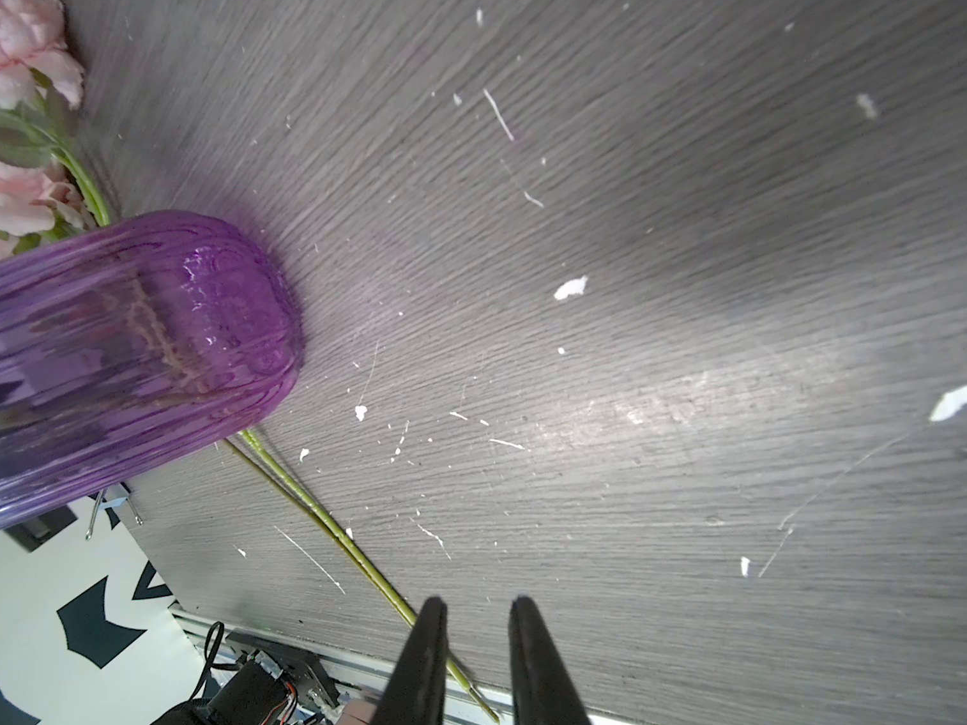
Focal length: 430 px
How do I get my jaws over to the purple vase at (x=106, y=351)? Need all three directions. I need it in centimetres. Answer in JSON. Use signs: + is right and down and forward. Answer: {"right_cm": -15.0, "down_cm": -1.8, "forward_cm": 9.8}
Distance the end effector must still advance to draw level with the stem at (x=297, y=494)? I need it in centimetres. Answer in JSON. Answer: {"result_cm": 17.5}
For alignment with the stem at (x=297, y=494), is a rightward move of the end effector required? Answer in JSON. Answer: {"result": false}
